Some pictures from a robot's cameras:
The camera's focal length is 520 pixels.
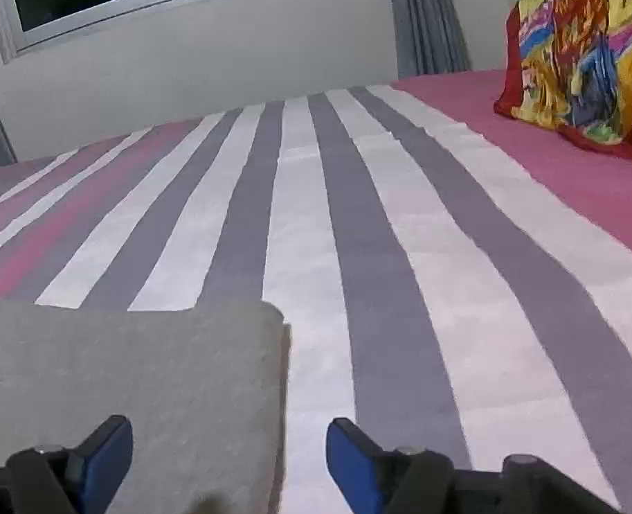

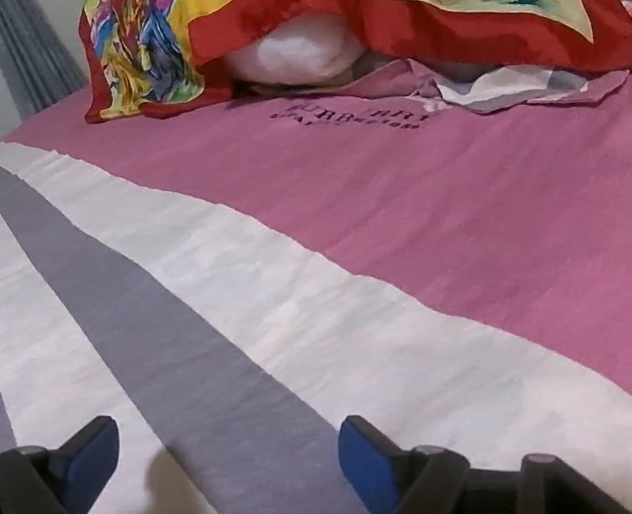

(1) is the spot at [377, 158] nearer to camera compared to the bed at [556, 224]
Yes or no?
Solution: No.
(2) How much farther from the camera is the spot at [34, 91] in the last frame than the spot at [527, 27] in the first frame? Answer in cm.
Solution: 88
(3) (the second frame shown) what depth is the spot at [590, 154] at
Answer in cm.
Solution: 26
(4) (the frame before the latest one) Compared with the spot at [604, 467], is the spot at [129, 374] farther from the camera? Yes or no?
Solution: Yes.
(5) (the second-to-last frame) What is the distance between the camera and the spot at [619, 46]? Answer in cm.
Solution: 49
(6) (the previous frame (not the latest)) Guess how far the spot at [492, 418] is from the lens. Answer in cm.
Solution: 21
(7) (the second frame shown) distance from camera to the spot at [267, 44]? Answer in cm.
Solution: 44
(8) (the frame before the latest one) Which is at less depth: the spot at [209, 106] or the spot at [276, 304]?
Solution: spot at [276, 304]
